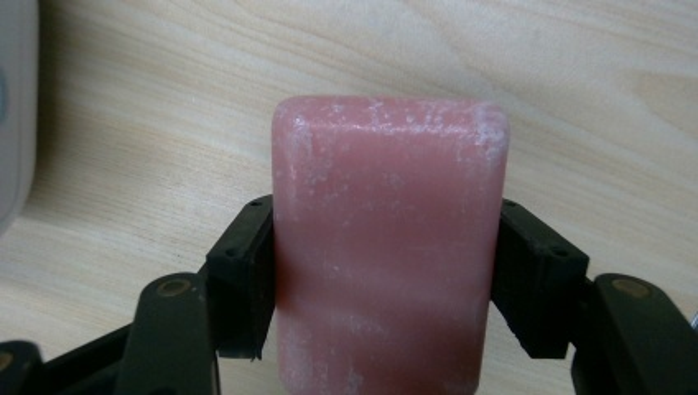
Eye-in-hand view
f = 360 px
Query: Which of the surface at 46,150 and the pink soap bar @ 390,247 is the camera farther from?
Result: The surface at 46,150
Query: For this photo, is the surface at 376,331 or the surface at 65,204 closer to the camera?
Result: The surface at 376,331
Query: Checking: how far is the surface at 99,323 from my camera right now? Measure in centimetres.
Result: 15.7 cm
